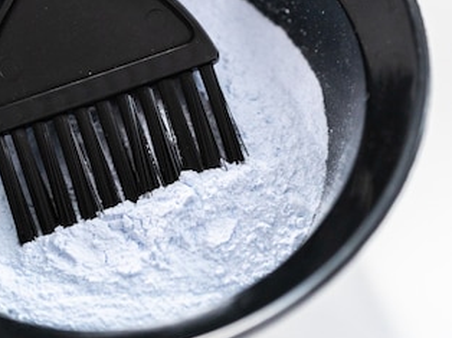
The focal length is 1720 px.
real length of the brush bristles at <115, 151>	6 centimetres
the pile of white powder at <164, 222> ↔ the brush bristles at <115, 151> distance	2 centimetres
